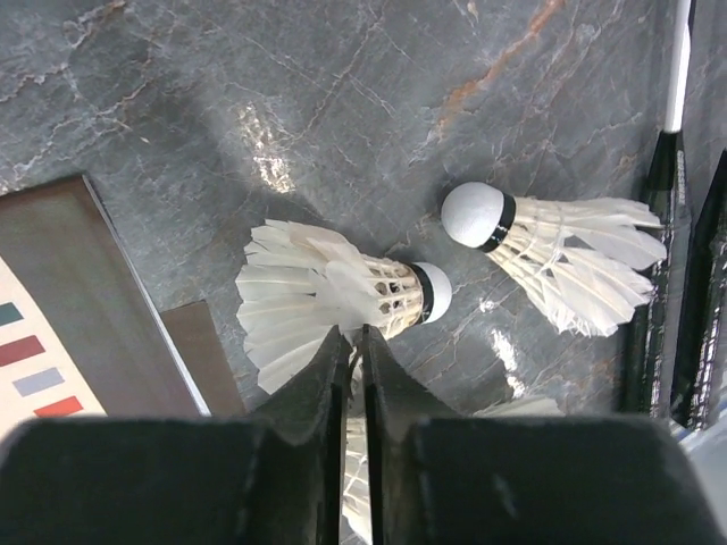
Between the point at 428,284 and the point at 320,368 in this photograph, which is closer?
the point at 320,368

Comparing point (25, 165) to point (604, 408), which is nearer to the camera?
point (25, 165)

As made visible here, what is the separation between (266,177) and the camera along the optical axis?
0.530ft

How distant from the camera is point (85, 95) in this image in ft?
0.433

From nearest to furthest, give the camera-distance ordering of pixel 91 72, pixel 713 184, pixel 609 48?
pixel 91 72 < pixel 609 48 < pixel 713 184

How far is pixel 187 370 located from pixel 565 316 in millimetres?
159

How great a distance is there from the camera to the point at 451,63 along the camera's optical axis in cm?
17.2

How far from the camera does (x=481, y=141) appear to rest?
0.623 feet

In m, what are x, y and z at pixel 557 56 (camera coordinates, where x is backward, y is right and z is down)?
(-0.188, 0.084, -0.093)

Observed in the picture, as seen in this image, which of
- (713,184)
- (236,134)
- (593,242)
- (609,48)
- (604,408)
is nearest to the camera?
(236,134)

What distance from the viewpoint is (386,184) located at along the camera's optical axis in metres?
0.181

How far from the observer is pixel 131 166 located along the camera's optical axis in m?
0.144

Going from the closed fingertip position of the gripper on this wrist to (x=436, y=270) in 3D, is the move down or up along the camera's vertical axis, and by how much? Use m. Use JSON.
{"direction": "up", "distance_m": 0.022}

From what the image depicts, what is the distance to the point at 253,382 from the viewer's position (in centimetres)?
19.3

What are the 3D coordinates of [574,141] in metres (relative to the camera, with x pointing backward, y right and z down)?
(-0.209, 0.101, -0.063)

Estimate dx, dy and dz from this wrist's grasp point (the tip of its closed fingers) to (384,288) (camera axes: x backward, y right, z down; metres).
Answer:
(-0.015, 0.010, -0.015)

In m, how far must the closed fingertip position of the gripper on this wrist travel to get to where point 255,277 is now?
0.045

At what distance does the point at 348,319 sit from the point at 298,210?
48 mm

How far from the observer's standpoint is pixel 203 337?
17.6 cm

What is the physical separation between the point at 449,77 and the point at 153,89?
0.352 ft

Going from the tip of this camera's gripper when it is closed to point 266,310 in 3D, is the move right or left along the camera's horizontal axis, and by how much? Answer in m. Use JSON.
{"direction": "left", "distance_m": 0.033}

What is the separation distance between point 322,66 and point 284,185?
44mm

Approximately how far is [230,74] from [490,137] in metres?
0.109

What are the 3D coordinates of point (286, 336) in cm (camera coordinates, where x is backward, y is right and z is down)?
(-16.1, -2.7, 2.3)

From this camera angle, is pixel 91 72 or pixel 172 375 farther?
pixel 172 375

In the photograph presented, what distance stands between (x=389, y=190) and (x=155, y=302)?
10.0cm

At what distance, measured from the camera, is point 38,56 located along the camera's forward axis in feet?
0.409
